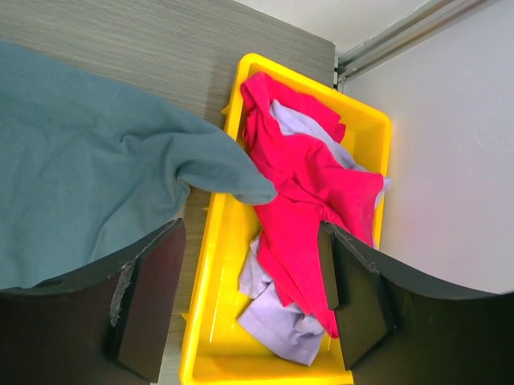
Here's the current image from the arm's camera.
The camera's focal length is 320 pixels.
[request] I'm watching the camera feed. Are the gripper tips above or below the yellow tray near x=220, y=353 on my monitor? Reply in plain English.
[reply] In the picture, the gripper tips are above the yellow tray near x=220, y=353.
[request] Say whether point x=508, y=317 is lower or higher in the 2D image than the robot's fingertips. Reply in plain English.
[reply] Point x=508, y=317 is lower in the 2D image.
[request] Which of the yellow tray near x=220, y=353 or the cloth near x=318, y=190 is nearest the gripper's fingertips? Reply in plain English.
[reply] Go with the cloth.
